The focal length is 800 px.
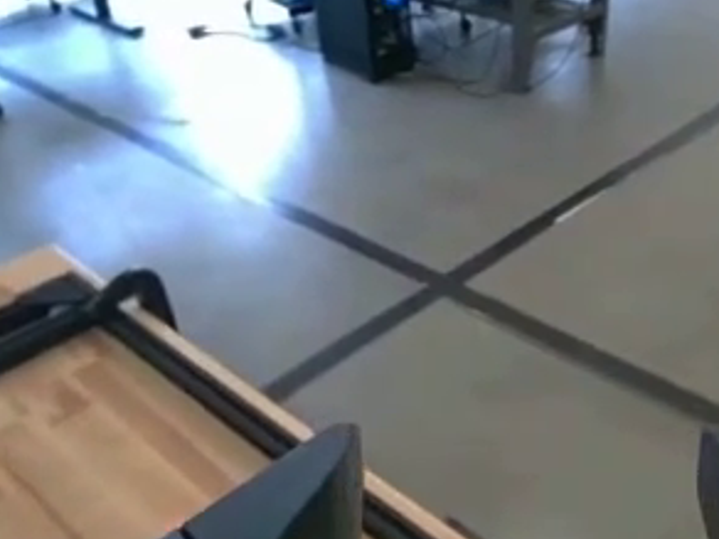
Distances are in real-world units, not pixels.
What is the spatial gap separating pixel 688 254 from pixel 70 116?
266.6 centimetres

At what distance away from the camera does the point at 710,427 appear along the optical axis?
1697 millimetres

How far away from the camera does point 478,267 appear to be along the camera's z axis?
2.355m

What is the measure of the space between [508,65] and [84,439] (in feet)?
10.821

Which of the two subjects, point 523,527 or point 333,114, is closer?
point 523,527

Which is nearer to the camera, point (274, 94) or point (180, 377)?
point (180, 377)

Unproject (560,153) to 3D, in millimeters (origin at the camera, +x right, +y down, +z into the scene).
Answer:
(736, -423, 2893)

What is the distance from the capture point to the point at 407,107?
340.9 centimetres

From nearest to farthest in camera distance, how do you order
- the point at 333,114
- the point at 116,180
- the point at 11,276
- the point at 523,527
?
the point at 11,276, the point at 523,527, the point at 116,180, the point at 333,114

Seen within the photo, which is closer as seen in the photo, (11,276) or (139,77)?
(11,276)

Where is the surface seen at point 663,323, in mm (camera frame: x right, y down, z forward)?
(800, 141, 2021)

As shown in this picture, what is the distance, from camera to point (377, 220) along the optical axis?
264.4 cm

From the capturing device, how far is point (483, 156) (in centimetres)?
294.1

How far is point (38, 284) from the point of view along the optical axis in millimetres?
875

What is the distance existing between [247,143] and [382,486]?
2779 mm

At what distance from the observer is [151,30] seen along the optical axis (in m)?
4.645

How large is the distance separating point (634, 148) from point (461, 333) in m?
1.232

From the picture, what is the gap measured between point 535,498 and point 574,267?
0.882m

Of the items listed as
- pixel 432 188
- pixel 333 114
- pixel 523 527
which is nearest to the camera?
pixel 523 527

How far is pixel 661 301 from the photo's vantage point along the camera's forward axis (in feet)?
6.903

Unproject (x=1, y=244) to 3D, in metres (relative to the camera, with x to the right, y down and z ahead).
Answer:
(-1.139, -0.073, 2.783)

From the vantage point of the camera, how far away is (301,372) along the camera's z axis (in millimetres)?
2045

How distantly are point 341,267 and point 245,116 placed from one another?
1.269 m
